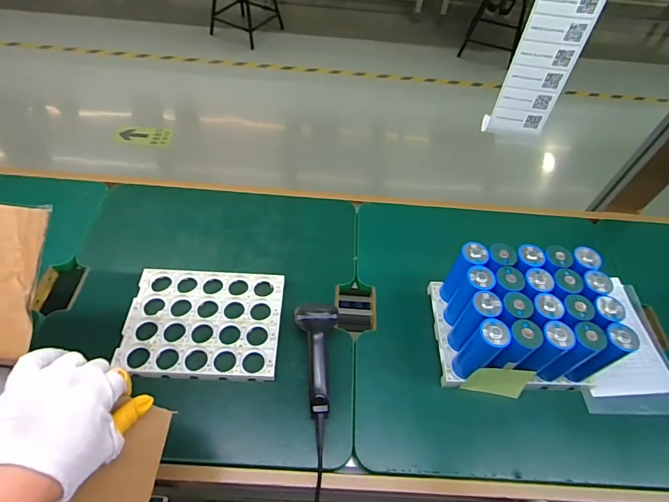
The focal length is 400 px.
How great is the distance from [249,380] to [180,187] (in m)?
0.413

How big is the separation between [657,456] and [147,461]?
0.670m

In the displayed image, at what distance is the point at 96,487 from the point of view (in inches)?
14.32

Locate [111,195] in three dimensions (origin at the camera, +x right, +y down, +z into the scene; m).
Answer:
(-0.442, -0.109, 0.794)

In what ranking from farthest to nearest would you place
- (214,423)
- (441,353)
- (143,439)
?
(441,353) → (214,423) → (143,439)

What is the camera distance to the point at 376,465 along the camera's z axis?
0.541m

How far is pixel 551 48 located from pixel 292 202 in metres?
0.549

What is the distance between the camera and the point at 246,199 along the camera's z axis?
31.93 inches

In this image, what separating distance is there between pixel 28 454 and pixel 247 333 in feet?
1.136

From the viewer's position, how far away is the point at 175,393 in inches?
22.98

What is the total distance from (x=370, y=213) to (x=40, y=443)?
0.640 meters

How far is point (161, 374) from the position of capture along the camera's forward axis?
1.924ft

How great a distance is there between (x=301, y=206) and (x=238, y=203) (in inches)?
5.00

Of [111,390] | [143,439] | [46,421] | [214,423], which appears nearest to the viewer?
[46,421]

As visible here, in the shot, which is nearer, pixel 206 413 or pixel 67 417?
pixel 67 417

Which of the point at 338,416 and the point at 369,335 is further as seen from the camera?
the point at 369,335

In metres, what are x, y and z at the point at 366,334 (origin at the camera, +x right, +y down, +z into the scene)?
(0.052, 0.137, 0.654)

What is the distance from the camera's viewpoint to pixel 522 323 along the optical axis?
0.521m

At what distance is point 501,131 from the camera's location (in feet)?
1.405

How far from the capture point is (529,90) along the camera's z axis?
394mm

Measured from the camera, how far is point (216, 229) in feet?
2.491

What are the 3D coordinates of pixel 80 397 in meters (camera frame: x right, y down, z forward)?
(-0.211, 0.122, 0.332)

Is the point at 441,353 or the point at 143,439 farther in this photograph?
the point at 441,353
